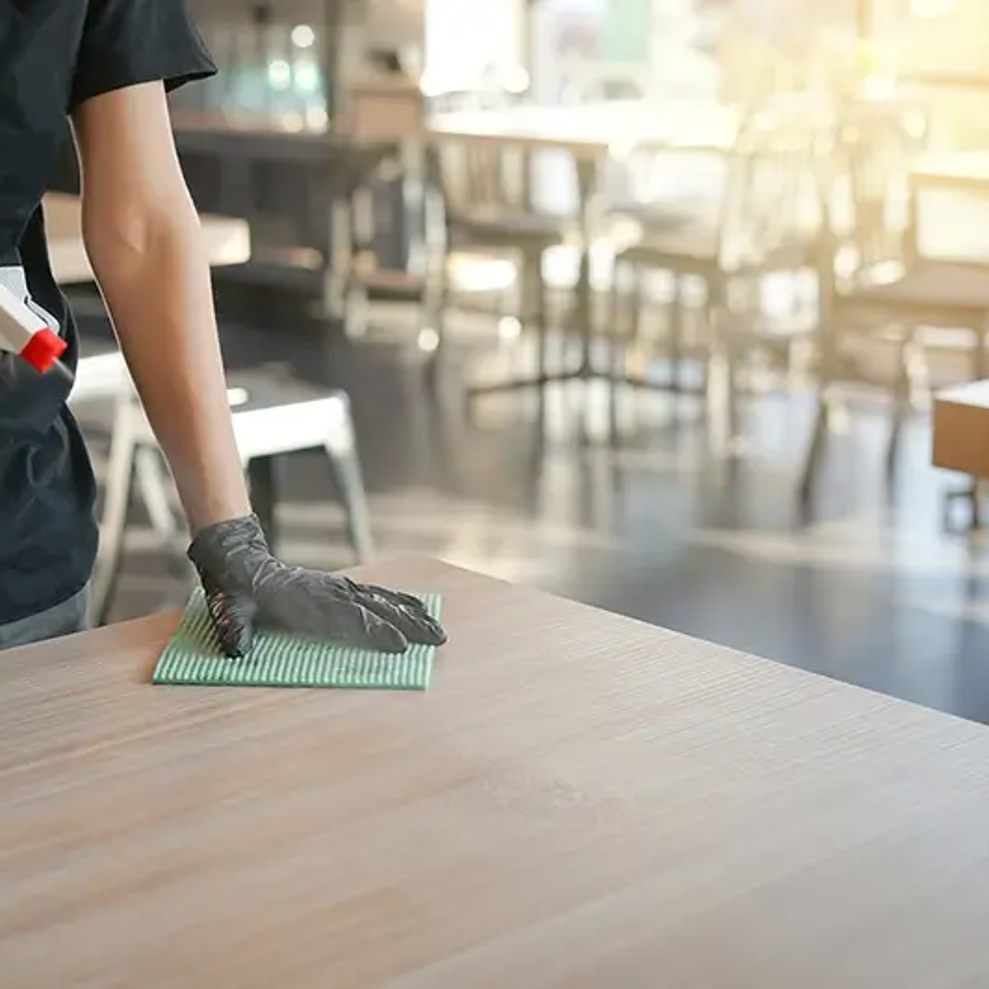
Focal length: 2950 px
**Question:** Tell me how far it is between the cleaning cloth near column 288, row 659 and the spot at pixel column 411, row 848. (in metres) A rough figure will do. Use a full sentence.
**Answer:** Measured in 3D, the distance from the cleaning cloth near column 288, row 659 to the spot at pixel column 411, row 848 is 0.3 m.

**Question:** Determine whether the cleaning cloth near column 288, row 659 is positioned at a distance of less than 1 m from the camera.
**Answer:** no

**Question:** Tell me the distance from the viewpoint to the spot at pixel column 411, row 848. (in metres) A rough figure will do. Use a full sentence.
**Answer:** The camera's distance to the spot at pixel column 411, row 848 comes out to 1.6 m.

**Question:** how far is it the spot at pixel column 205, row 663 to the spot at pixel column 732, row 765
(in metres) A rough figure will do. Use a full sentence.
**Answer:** As the crow flies, the spot at pixel column 205, row 663 to the spot at pixel column 732, row 765 is 0.4 m.

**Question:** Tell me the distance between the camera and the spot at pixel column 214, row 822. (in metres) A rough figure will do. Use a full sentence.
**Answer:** Relative to the camera, the spot at pixel column 214, row 822 sits at a depth of 1.6 m.

